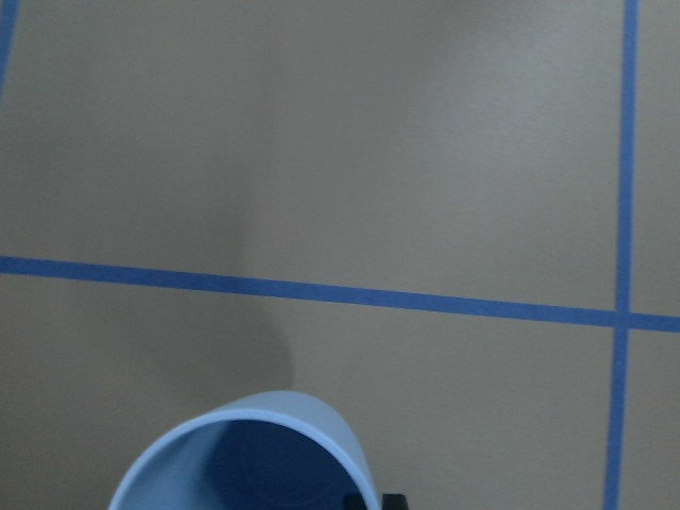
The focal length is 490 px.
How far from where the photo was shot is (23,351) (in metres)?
0.280

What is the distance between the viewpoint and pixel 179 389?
28.4cm

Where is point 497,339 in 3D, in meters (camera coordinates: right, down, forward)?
(0.096, 0.050, 0.301)

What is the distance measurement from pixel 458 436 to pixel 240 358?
0.137 meters

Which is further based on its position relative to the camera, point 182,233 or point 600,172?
point 600,172

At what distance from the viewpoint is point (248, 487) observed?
0.841 ft

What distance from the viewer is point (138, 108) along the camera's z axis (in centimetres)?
29.7

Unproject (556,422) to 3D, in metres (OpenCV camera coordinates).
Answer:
(0.130, 0.100, 0.299)

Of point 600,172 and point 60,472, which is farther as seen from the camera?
point 600,172

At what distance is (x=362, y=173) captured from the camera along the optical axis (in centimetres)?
30.4

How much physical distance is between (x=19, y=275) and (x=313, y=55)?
21.8cm

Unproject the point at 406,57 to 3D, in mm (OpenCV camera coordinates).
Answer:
(42, -127, 313)

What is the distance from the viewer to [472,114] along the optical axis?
0.312 metres

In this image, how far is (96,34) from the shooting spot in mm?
300

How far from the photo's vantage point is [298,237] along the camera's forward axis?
11.71 inches

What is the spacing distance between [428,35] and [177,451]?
0.277 metres

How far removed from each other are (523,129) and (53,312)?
0.998 feet

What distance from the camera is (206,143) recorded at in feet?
0.979

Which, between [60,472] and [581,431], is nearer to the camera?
[60,472]

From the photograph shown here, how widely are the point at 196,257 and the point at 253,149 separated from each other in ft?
0.242

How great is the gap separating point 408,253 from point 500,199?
6.8 cm
